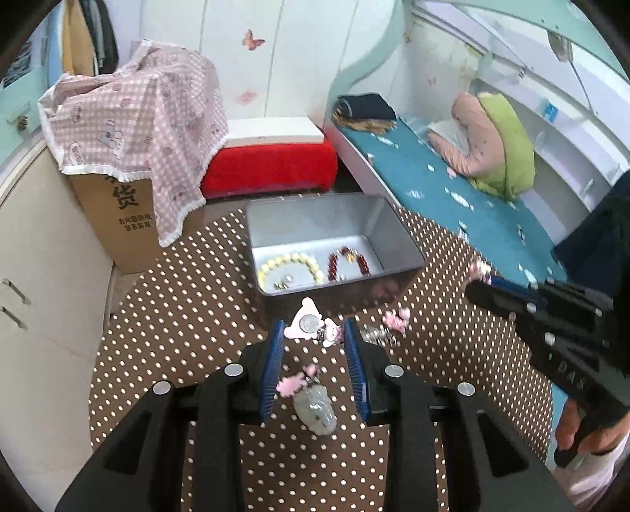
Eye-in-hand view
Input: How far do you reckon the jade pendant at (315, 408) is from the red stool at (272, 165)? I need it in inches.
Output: 48.2 inches
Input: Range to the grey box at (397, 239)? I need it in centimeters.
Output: 23.7 centimeters
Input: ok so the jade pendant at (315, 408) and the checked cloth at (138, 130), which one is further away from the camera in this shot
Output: the checked cloth
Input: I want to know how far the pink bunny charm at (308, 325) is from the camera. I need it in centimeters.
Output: 12.6 centimeters
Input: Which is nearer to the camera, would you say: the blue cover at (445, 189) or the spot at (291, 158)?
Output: the blue cover at (445, 189)
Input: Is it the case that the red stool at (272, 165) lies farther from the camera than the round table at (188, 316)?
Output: yes
